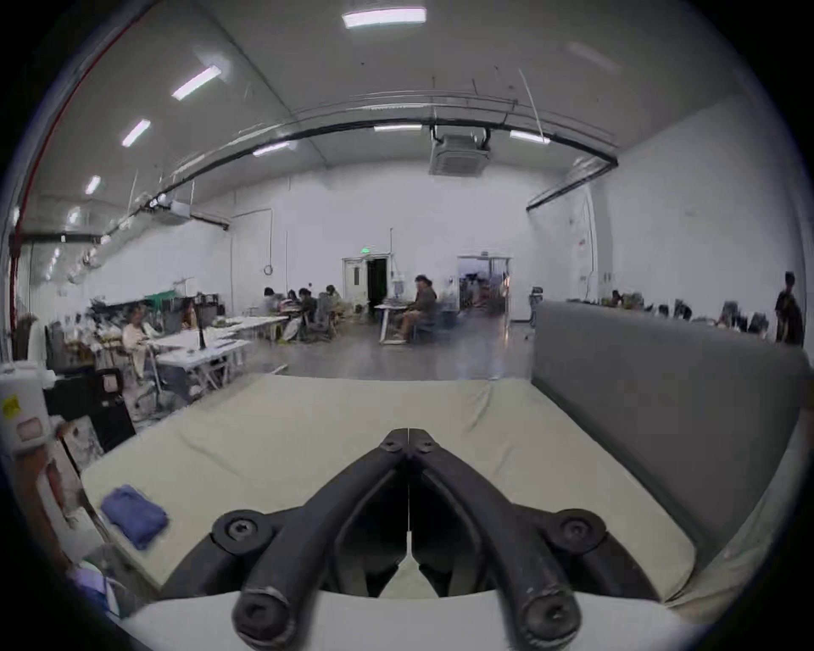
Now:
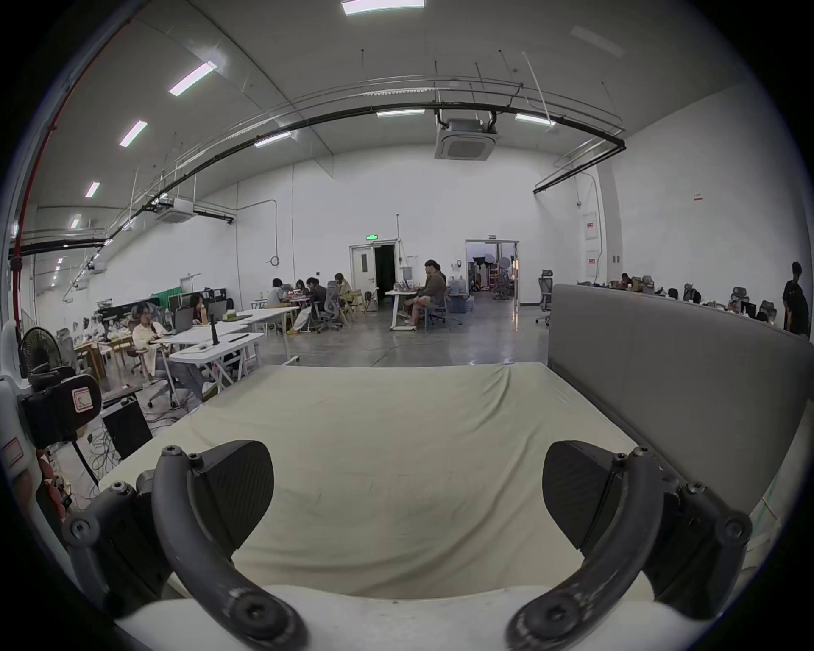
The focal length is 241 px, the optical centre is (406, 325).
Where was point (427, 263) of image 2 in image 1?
[418, 278]
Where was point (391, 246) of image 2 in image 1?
[383, 259]
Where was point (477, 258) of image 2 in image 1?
[469, 274]
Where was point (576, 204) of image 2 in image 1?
[569, 221]
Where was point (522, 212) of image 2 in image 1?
[514, 229]
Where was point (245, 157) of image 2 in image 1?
[243, 165]
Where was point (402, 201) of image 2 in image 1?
[396, 216]
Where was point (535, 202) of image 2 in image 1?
[528, 220]
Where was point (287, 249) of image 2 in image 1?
[281, 258]
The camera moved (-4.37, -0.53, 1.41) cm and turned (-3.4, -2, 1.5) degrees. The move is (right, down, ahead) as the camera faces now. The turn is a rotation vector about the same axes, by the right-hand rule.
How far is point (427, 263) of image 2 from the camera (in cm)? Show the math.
Same point in image 1: (418, 278)
Lens distortion: small
Corrected for the turn = (418, 278) rotated by (3.4, 2, -1.5) degrees = (425, 262)
Shift in x = 425 - 427 = -2 px, too small to triangulate
Estimated depth ≈ 449.6 cm
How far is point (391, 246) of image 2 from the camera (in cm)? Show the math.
Same point in image 1: (383, 259)
Lens distortion: small
Corrected for the turn = (383, 259) rotated by (3.4, 2, -1.5) degrees = (389, 244)
Shift in x = 389 - 391 = -2 px, too small to triangulate
Estimated depth ≈ 706.0 cm
